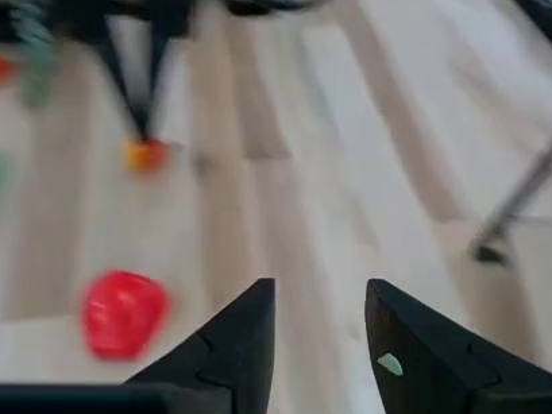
- Work out how far pixel 485,379 is from the camera's viewpoint.
- 5.9 centimeters
- How far away does pixel 512,70 sit from the point where this was shot?
- 45.7 centimeters
- Pixel 83,391 is how far from pixel 512,70?
- 52.1 centimeters
- What's the z-distance of pixel 83,391 from the camera?
- 3.5 centimeters
- Tell me if pixel 174,167 is nearer to the camera than 20 centimeters. (yes/no)
- No
- Tell me the distance from the camera to pixel 130,111.
- 23.3 centimeters
- How far away does pixel 153,278 sit from the point where this was shot?
- 30.4 centimeters
